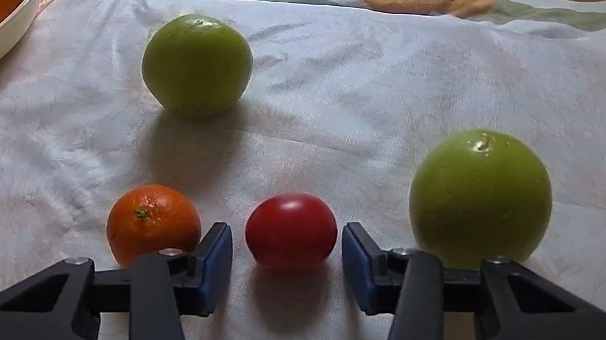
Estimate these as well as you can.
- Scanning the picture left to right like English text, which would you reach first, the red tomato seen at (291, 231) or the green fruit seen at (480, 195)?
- the red tomato
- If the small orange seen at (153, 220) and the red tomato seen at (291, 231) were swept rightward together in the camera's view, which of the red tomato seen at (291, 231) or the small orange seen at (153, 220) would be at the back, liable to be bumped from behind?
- the small orange
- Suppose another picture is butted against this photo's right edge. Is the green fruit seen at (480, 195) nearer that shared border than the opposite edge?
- yes
